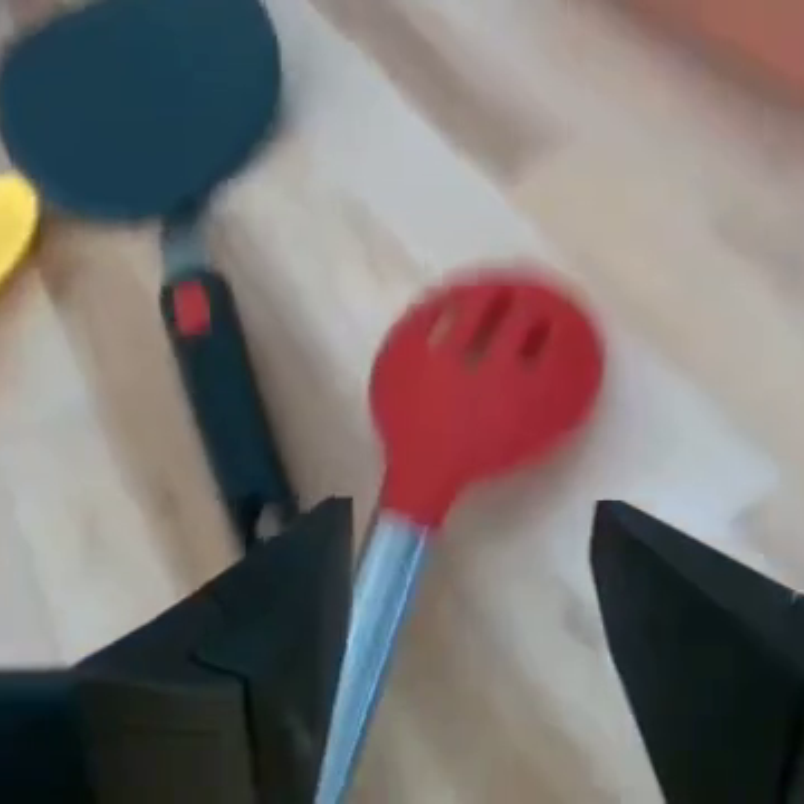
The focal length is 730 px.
jaw tips to the red-handled utensil forward along the gripper's pointing direction - 11cm.
gripper move toward the metal shaft located at (389, 570) - Left by 2cm; down by 5cm; forward by 7cm.
lateral correction for the red-handled utensil - Right.
